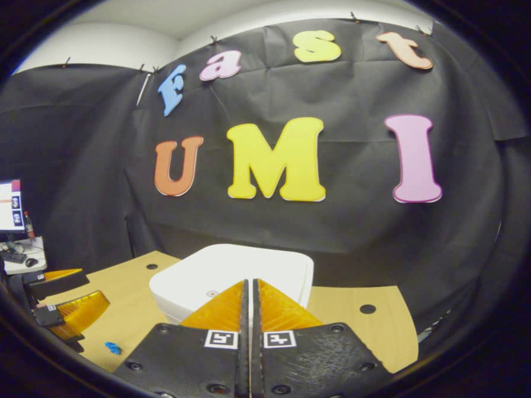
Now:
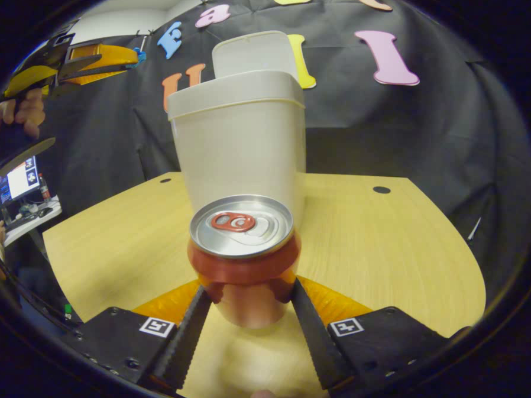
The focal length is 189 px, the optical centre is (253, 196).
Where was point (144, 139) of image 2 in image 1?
[132, 207]
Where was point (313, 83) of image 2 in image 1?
[322, 195]
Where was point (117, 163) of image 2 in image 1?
[103, 227]
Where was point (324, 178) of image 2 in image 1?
[316, 294]
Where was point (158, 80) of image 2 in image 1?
[152, 142]
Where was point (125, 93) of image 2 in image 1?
[117, 148]
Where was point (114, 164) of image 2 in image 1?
[99, 228]
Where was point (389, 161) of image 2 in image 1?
[384, 277]
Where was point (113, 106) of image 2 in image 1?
[103, 162]
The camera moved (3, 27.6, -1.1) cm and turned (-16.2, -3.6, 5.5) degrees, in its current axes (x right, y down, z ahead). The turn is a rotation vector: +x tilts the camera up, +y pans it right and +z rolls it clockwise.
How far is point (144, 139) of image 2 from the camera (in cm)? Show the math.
Match in image 1: (132, 207)
Lens distortion: too large to triangulate
Depth by eye ≈ 103.5 cm
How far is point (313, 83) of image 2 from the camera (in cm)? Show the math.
Match in image 1: (322, 195)
Lens distortion: too large to triangulate
Depth by eye ≈ 54.2 cm
